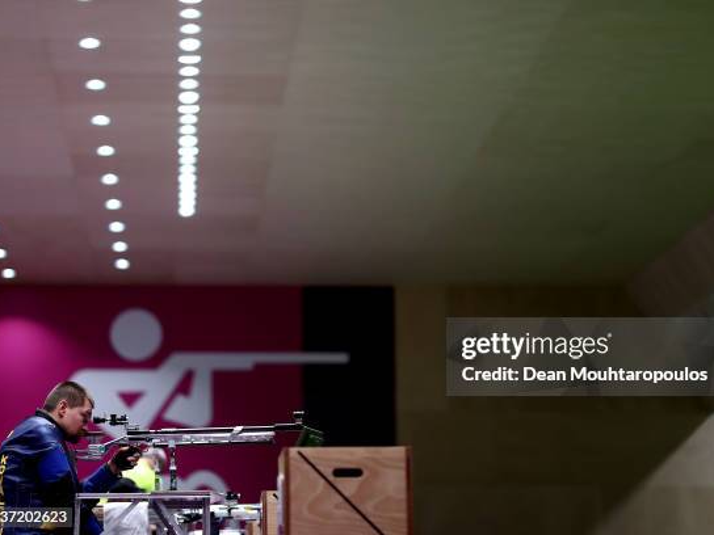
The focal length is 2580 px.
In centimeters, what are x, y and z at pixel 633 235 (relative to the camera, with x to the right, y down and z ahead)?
(188, -22, 1760)

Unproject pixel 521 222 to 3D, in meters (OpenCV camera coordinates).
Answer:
(1.08, -0.30, 16.93)

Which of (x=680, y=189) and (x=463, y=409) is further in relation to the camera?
(x=463, y=409)

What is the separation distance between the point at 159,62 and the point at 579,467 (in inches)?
315

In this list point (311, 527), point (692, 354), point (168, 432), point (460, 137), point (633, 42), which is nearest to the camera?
point (311, 527)

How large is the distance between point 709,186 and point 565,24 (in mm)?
5254

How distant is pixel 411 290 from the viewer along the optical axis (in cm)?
1933

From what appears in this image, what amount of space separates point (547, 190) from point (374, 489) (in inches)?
383

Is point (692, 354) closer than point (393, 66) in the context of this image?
No

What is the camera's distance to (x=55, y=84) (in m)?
12.3

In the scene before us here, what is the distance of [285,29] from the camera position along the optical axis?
10948 mm

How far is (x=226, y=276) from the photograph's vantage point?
18.6 metres

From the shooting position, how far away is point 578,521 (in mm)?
18755

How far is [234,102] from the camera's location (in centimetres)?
1278

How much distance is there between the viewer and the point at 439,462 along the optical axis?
18.8m

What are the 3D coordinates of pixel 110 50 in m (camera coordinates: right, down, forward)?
(-1.08, -0.95, 11.36)

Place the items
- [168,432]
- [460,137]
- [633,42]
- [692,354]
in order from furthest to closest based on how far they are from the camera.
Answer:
[692,354] > [460,137] > [633,42] > [168,432]

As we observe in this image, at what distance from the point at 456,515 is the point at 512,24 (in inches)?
327

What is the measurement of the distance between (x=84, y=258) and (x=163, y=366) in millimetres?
1426

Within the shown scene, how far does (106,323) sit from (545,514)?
3468mm

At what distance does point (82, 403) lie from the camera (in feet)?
31.5

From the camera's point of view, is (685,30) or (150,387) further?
(150,387)

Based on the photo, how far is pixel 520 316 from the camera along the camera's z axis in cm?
1938
